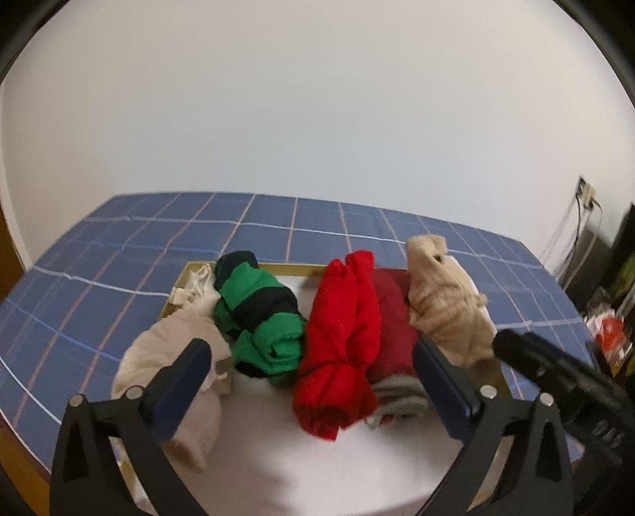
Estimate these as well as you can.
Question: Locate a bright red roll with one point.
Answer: x=341, y=337

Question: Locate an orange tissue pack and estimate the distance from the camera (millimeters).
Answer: not visible

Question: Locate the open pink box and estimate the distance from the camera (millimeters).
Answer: no open pink box in this image

